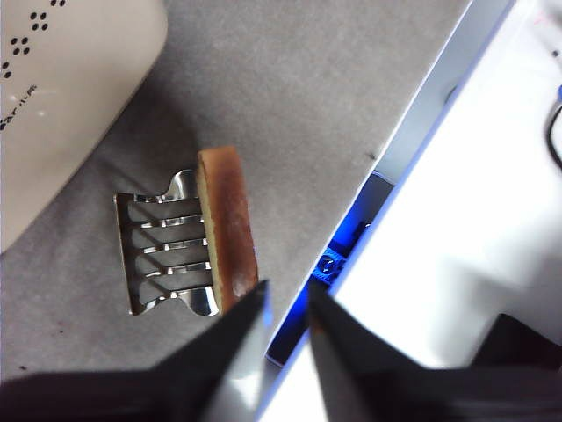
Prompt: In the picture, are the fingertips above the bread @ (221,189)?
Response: no

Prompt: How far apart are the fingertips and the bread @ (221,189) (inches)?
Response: 2.8 inches

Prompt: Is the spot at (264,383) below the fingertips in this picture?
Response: yes

